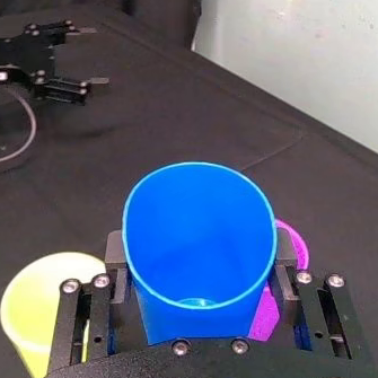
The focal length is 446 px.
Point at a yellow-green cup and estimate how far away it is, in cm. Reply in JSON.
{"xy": [48, 299], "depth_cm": 27.2}
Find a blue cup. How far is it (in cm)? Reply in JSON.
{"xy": [198, 248], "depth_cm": 20.3}
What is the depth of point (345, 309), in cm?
14.7
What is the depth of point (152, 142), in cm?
52.3
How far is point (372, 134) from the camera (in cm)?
82.3
